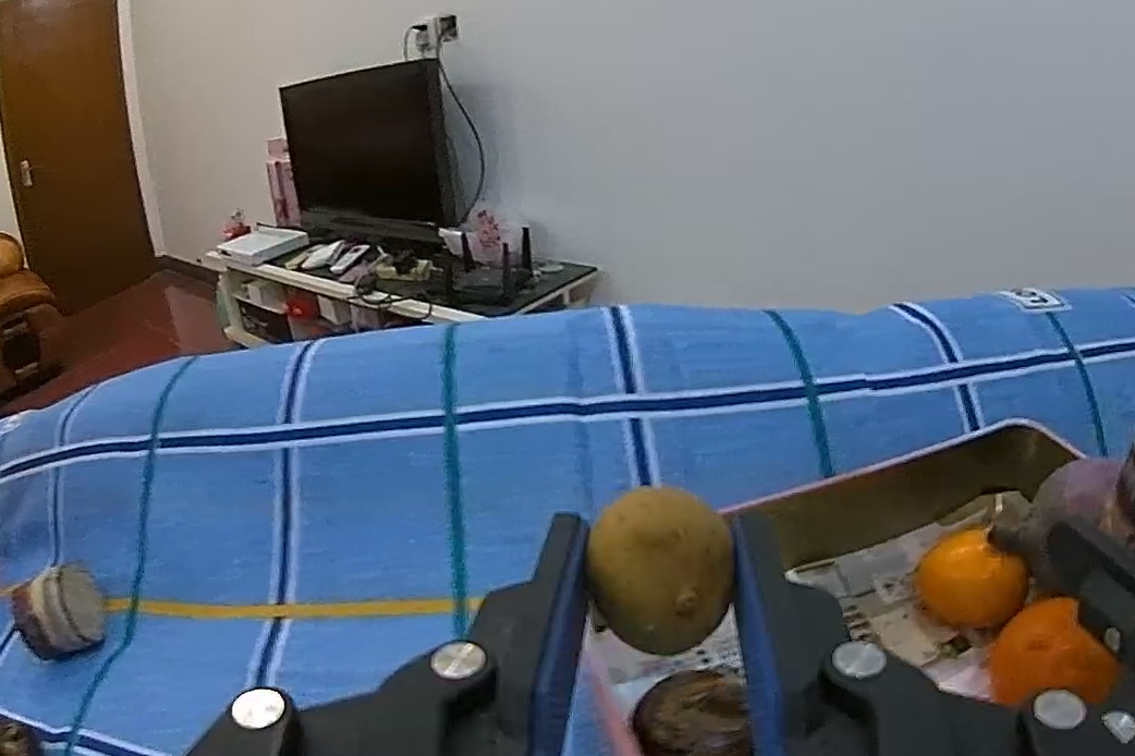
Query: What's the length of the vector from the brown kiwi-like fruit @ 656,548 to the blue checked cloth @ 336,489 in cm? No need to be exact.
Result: 21 cm
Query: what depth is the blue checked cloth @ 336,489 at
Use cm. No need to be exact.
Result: About 26 cm from the camera.
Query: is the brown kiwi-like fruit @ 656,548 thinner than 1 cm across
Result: no
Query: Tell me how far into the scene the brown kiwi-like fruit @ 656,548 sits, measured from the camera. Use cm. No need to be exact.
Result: Maybe 10 cm.
